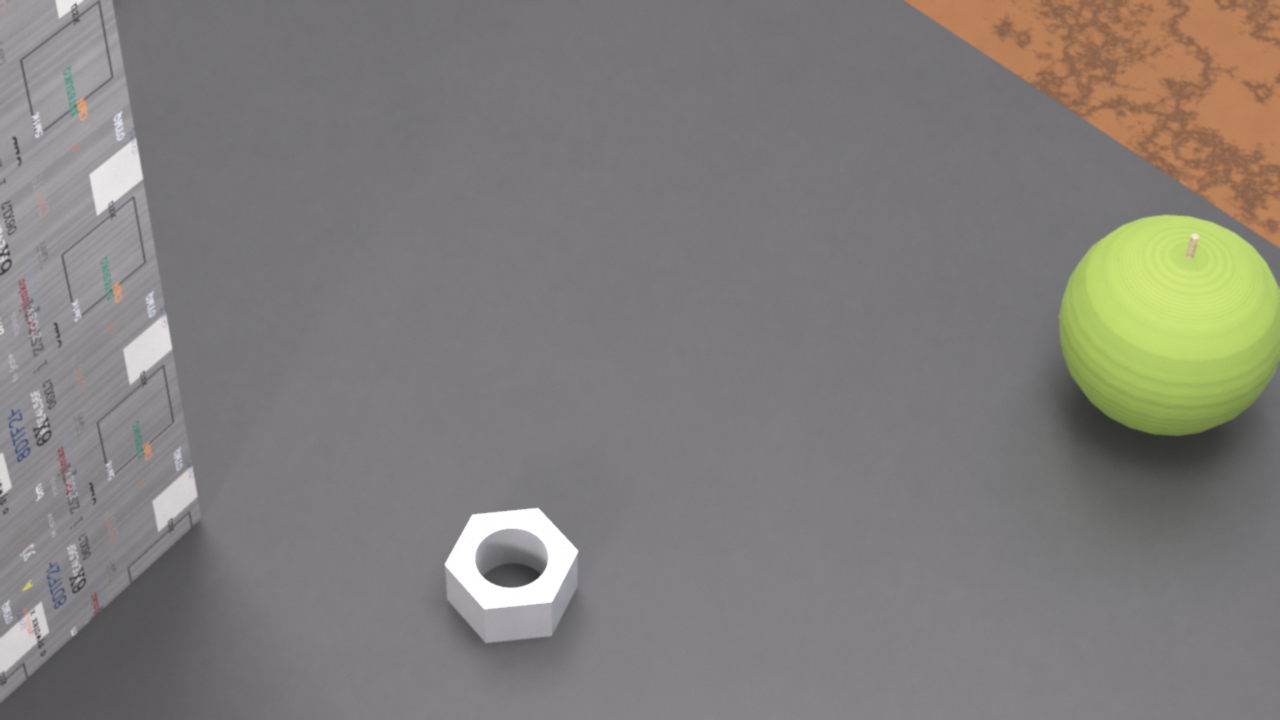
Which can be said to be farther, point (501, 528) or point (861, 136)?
point (861, 136)

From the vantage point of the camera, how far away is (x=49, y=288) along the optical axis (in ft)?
2.60

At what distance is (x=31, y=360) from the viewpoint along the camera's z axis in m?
0.80

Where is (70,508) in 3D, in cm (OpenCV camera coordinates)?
(-18.1, 4.7, 86.2)

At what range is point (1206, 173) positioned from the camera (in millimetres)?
2291

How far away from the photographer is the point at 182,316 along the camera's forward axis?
995 millimetres

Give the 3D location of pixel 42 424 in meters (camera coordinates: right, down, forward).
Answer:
(-0.182, 0.020, 0.826)

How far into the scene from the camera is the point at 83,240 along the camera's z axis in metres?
0.80

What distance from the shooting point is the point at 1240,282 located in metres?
0.93

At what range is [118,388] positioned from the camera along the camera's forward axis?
2.792 ft

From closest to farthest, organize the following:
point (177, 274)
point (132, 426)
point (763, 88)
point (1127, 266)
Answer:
1. point (132, 426)
2. point (1127, 266)
3. point (177, 274)
4. point (763, 88)

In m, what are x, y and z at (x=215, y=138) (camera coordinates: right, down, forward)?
(-0.165, -0.086, 1.054)

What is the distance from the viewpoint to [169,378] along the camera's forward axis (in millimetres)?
873

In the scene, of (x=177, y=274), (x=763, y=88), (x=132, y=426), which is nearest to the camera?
(x=132, y=426)

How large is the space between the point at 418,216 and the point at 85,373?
224 mm

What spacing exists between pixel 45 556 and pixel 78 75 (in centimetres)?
18.2

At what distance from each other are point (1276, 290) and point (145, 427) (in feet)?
1.27

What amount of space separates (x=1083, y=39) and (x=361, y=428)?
1543 mm

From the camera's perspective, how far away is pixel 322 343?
98.8 cm

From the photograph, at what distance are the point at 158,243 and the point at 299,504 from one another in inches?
5.37

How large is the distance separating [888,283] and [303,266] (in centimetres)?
21.9

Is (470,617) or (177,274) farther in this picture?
(177,274)

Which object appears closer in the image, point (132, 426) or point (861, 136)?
point (132, 426)
